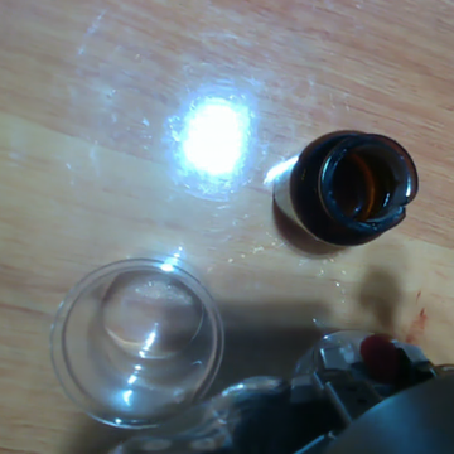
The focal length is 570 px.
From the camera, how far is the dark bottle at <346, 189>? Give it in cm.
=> 24.9
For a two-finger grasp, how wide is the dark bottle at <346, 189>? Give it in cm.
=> 5.7
